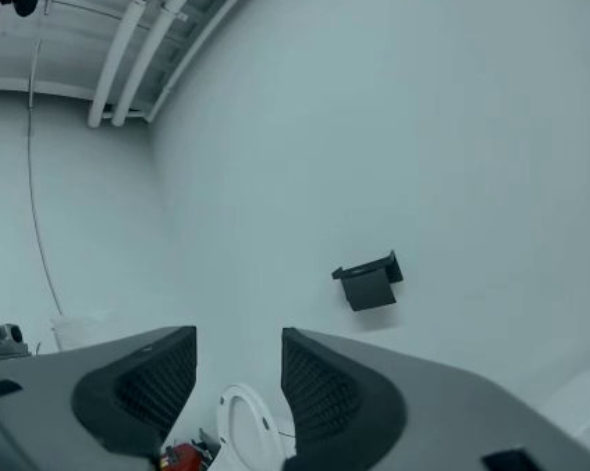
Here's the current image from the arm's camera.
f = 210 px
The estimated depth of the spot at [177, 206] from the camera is 1.238 meters.
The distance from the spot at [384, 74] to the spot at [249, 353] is 1.312 meters.
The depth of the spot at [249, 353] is 0.996 meters.
